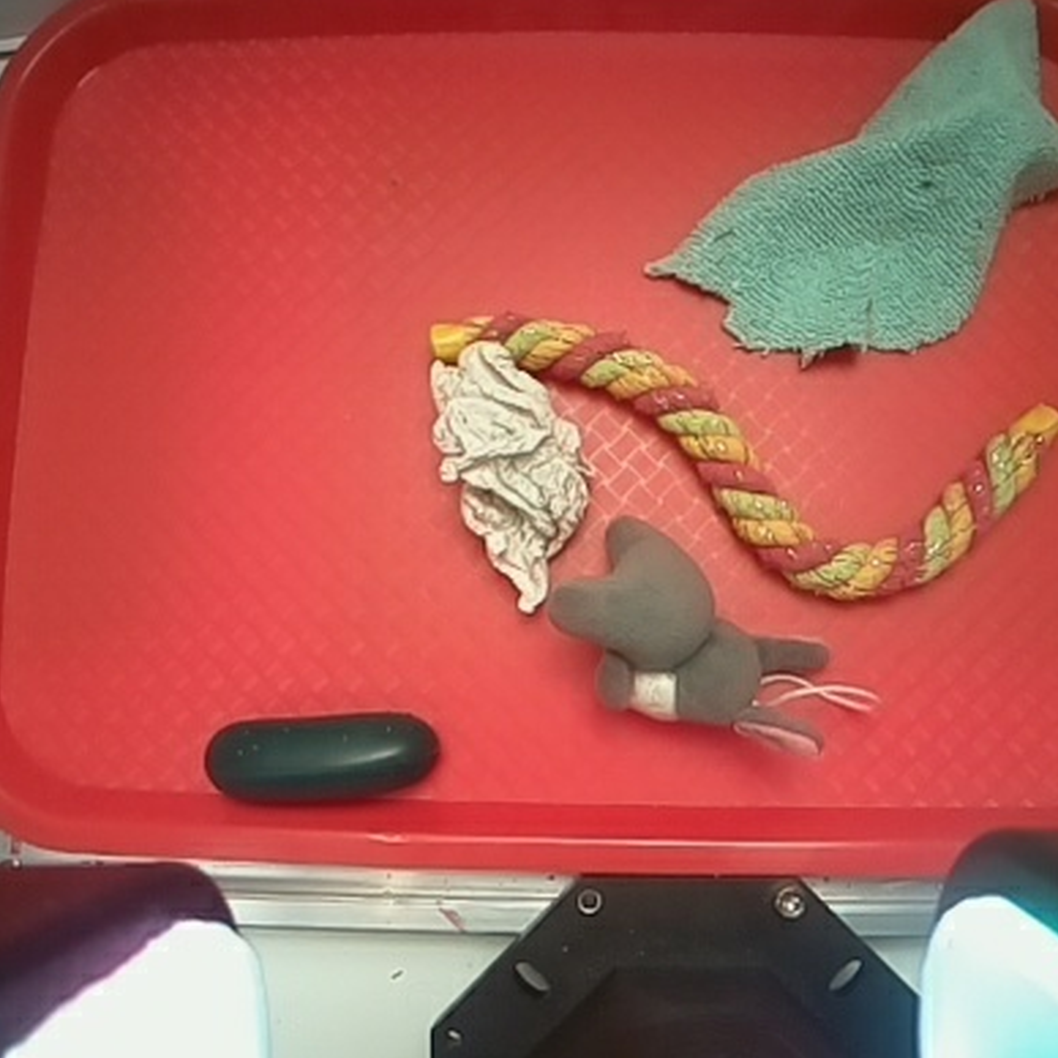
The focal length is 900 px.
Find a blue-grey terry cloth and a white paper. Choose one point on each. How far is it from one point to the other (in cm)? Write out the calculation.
Blue-grey terry cloth: at (903, 197), depth ≈ 27.7 cm
White paper: at (503, 470), depth ≈ 25.7 cm
Difference in the image plane ≈ 15.3 cm
Depth difference = 27.7 - 25.7 = 2.0 cm
Total distance = sqrt(difference in the image plane^2 + depth difference^2) = sqrt(15.3^2 + 2.0^2) = 15.4 cm
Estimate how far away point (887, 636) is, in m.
0.28
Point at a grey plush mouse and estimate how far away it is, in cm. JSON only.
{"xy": [674, 636], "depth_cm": 24.4}
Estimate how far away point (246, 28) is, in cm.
30.1
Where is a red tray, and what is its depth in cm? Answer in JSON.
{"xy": [140, 145], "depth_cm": 30.2}
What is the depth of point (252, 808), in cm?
27.6
